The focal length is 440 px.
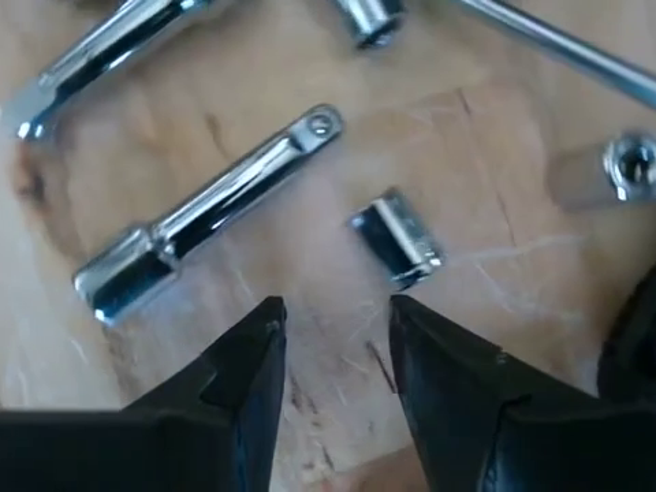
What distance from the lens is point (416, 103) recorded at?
0.119 m

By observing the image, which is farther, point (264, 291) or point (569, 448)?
point (264, 291)

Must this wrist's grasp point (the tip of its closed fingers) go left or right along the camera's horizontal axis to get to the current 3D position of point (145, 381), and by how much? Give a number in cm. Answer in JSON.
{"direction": "left", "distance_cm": 4.7}

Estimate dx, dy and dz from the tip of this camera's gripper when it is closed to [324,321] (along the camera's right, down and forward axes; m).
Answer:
(-0.003, 0.001, 0.004)

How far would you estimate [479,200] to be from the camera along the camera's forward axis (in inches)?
4.75

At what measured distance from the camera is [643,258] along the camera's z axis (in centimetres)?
12.7

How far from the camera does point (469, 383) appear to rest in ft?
0.229

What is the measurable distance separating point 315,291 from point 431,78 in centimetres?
6.4

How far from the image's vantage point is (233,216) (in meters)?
0.104

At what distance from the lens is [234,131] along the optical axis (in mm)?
112

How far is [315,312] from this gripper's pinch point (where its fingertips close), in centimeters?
0.6

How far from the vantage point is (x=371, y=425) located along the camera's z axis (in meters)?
0.114

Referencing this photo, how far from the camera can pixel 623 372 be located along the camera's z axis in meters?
0.105

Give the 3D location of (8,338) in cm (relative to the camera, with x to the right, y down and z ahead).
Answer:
(-7.8, 2.3, 10.2)

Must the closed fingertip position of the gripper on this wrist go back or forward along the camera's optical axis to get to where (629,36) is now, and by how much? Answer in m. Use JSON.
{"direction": "forward", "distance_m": 0.019}

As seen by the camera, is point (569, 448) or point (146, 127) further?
point (146, 127)

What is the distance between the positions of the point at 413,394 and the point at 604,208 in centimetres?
7.8

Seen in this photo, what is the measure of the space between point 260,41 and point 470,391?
3.77 inches

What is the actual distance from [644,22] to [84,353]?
0.174 metres

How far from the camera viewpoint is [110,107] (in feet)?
0.352

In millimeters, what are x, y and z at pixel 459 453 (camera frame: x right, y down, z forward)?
(21, 34, 74)

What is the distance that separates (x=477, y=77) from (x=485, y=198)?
0.033m

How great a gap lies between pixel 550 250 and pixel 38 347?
0.438ft

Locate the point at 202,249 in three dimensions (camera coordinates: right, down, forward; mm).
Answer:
(-31, 1, 108)
